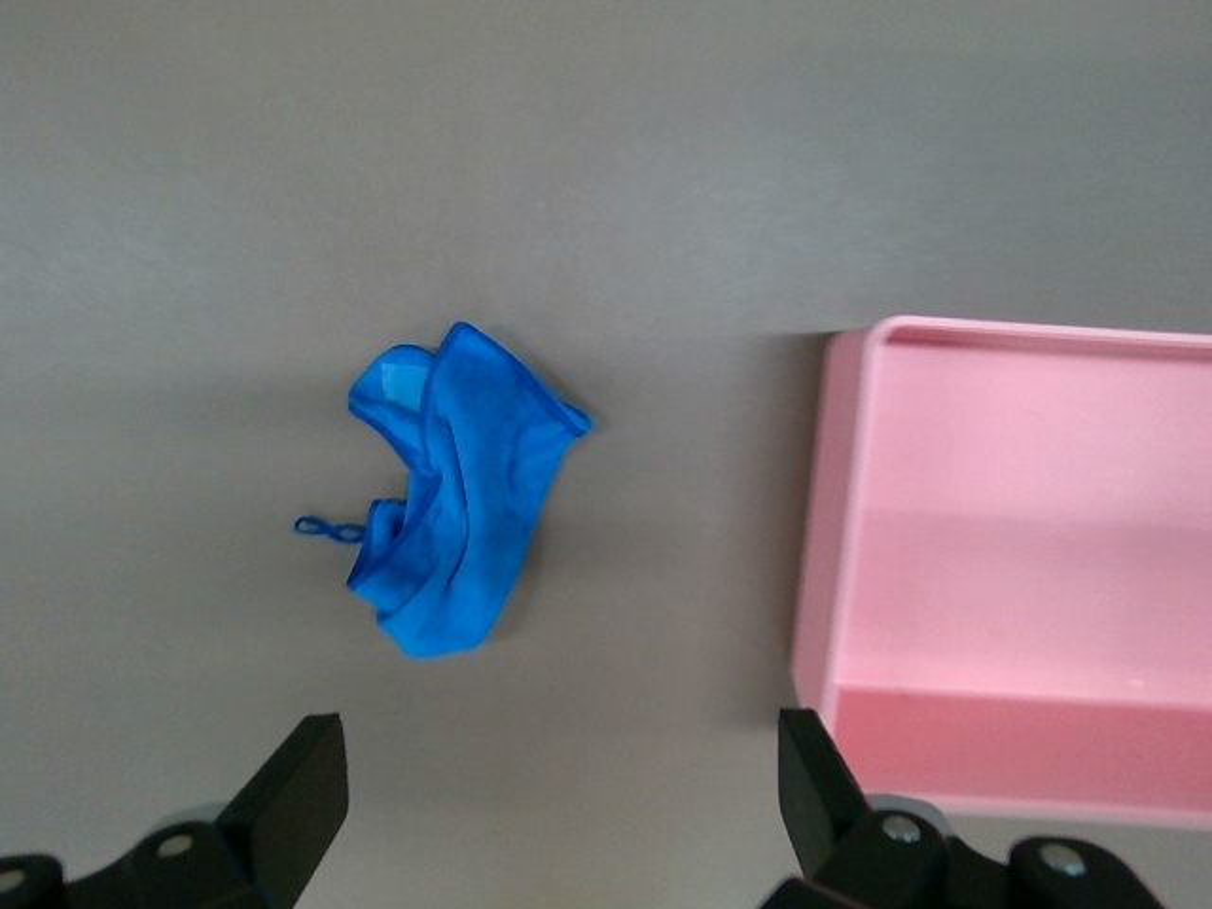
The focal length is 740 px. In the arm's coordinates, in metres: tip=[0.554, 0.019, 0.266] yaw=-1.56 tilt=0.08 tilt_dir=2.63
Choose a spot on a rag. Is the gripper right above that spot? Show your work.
Rag: at (468, 504)
Where the gripper would land: (605, 475)
Error right in the image ≈ -0.076 m
Error up in the image ≈ -0.011 m
Image right, in the arm's axes = (cos(yaw), sin(yaw)) = (cos(-1.56), sin(-1.56)) = (0.011, -1.000)
Image up, in the arm's axes = (-sin(yaw), cos(yaw)) = (1.000, 0.011)
Move = error right · image right + error up · image up = -0.076 · (0.011, -1.000) + (-0.011) · (1.000, 0.011) = (-0.012, 0.076) m
Target = tip + move = (0.554, 0.019) + (-0.012, 0.076) = (0.542, 0.095) m
Length of the move = √((-0.012)² + 0.076²) = 0.077 m
Lined up (within 0.02 m)? 0.077 ≥ 0.02, so no
